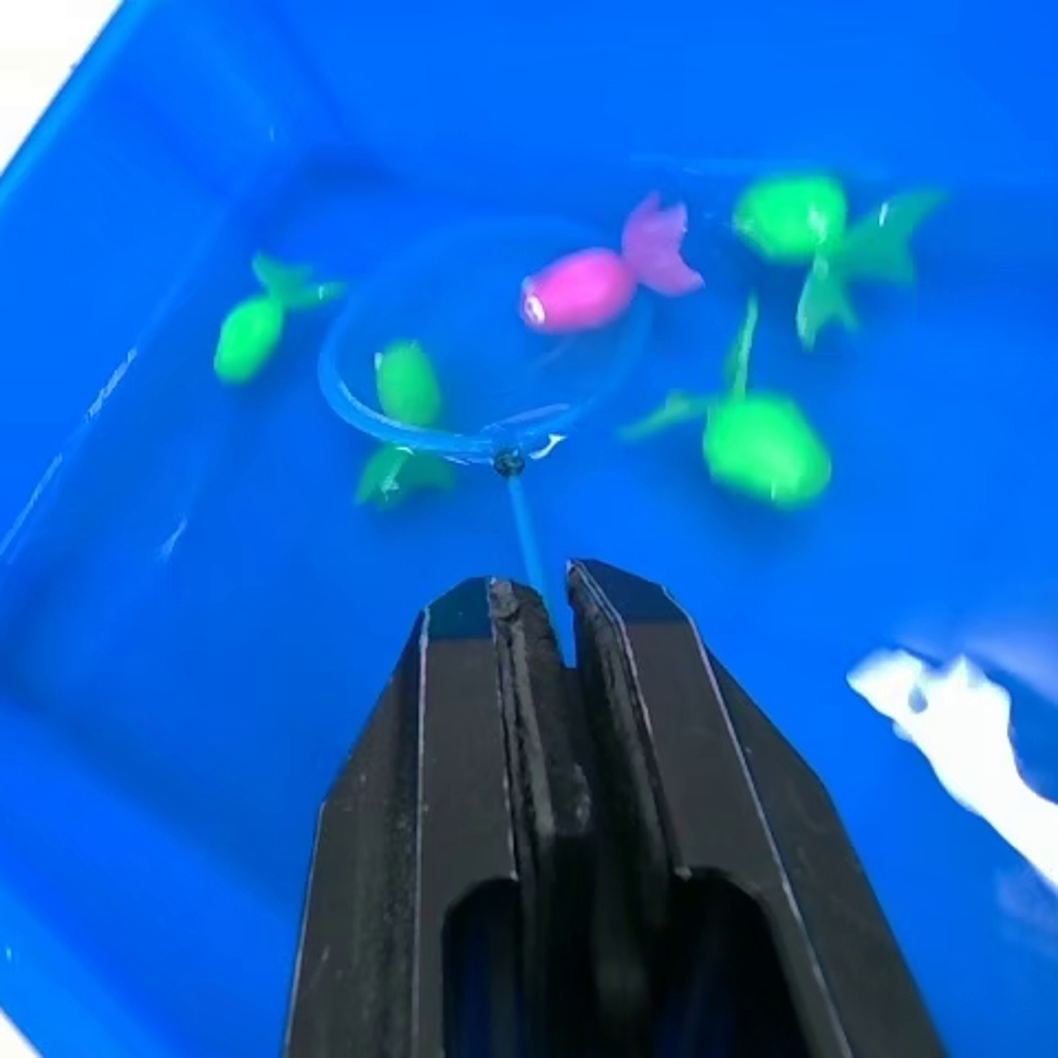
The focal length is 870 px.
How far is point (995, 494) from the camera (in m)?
0.14
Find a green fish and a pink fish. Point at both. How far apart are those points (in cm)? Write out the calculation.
Green fish: at (406, 386), depth ~ 18.0 cm
Pink fish: at (583, 285), depth ~ 17.8 cm
Offset in the image plane ~ 4.2 cm
Depth offset = 18.0 - 17.8 = 0.2 cm
Total distance = sqrt(offset in the image plane**2 + depth offset**2) = sqrt(4.2**2 + 0.2**2) = 4.2 cm
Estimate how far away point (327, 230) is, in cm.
23.7
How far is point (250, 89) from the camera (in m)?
0.23
